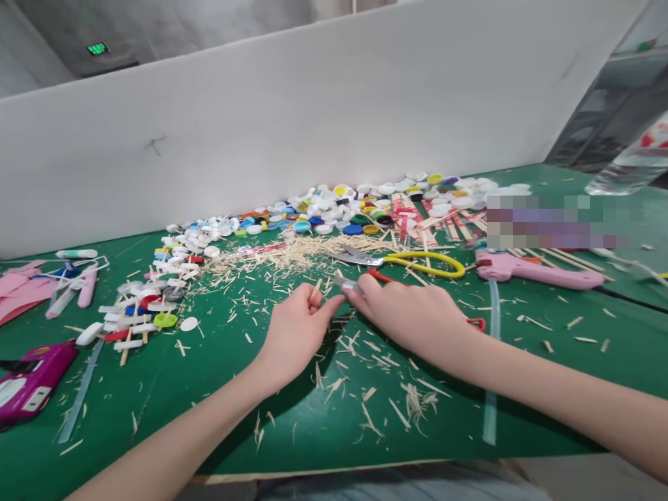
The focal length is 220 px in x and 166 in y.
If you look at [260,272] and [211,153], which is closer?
[260,272]

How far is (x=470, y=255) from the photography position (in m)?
0.396

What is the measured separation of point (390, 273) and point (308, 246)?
16.3 centimetres

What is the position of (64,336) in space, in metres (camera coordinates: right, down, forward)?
(-0.435, 0.188, 0.271)

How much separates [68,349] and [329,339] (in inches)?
15.17

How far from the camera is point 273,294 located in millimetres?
337

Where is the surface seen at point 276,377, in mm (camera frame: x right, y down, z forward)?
(-52, 150, 188)

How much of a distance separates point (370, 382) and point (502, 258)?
0.903ft

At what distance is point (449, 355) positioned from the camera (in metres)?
0.209

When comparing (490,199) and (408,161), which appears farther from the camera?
(490,199)

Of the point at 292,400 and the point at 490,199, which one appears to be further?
the point at 490,199

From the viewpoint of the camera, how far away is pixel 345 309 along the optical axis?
311 millimetres

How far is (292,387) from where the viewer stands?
0.228 m

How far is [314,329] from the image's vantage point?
227 mm

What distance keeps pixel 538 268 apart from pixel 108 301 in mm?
692

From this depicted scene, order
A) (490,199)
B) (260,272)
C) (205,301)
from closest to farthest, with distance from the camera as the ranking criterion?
(205,301) → (260,272) → (490,199)

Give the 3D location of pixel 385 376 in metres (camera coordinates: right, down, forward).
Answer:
(0.049, 0.171, 0.239)

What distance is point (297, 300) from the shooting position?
244 mm

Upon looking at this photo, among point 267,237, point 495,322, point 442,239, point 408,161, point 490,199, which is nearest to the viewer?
point 495,322

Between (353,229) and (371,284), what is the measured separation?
0.757ft

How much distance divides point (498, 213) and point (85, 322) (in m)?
1.005

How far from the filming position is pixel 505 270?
0.340 meters

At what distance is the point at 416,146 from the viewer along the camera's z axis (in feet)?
2.024
